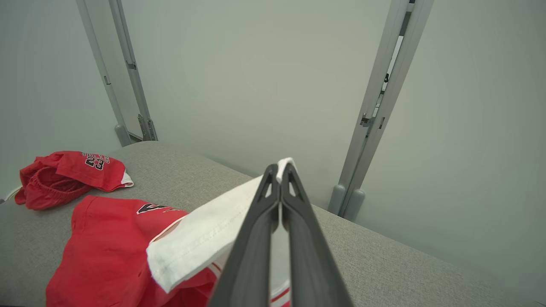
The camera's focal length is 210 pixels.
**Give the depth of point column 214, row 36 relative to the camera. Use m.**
Around 0.610 m

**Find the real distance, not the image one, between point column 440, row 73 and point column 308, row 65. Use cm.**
Around 28.1 cm

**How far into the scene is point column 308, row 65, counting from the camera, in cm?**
Around 53.1 cm

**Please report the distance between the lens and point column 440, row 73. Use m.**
Around 0.417 m

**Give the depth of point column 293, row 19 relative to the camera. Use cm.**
Around 49.3 cm

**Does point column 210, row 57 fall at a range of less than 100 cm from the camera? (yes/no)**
Yes

